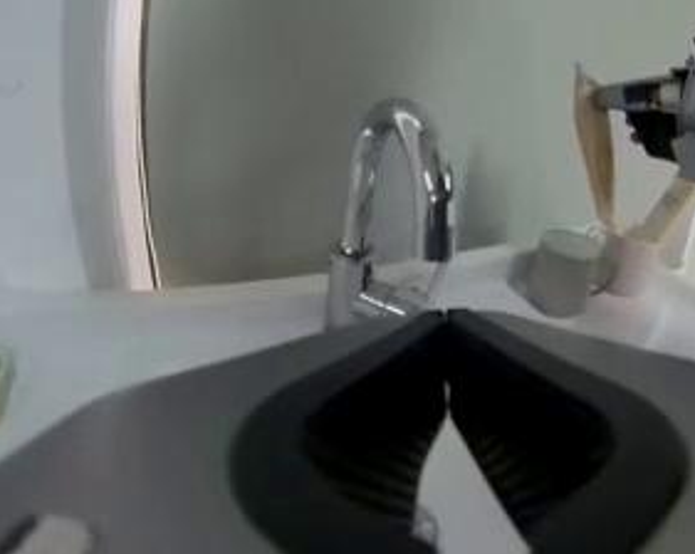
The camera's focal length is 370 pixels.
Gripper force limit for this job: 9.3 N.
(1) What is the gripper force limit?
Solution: 9.3 N
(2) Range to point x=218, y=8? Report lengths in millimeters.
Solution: 361 mm.
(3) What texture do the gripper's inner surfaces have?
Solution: The black inner surfaces have rows of parallel ridges.
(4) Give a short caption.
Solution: Robot gripper facing a kitchen faucet
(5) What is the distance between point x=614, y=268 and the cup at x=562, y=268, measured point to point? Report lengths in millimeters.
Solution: 126 mm.
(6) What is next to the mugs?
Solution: A shiny metal faucet stands to the left of the mugs.
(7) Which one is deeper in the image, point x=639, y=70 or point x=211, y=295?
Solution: Point x=639, y=70.
